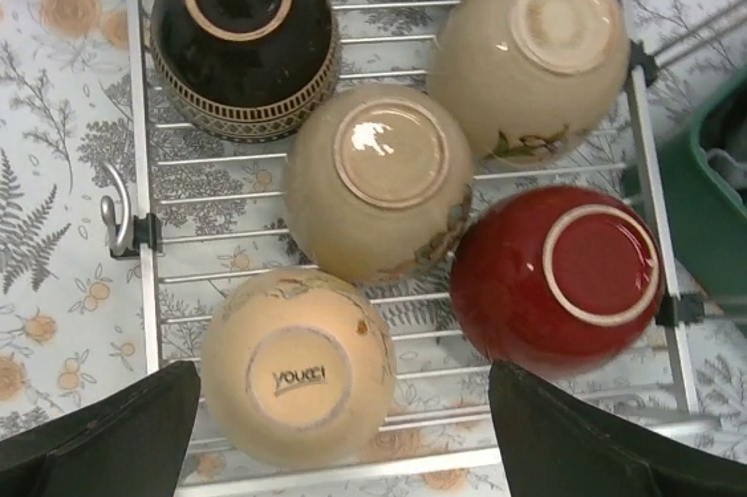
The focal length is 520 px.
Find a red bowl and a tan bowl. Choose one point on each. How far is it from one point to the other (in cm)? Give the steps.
Red bowl: pixel (556, 286), depth ≈ 25.2 cm
Tan bowl: pixel (297, 351), depth ≈ 24.0 cm
Difference across the image ≈ 12.8 cm
Depth difference = 25.2 − 24.0 = 1.2 cm
Distance = √(difference across the image² + depth difference²) = √(12.8² + 1.2²) = 12.9 cm
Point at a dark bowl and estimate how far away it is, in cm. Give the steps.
Position in the image: (244, 51)
Edges: (154, 61), (339, 61)
Span in the image = 339 − 154 = 185 px
Physical span ≈ 10.1 cm
Depth = focal length × physical span / span in the image = 520 × 10.1 / 185 = 28.4 cm
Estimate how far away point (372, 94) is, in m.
0.261
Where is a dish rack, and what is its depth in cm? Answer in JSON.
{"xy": [674, 415], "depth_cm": 29.0}
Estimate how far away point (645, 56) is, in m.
0.313
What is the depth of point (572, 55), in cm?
26.8
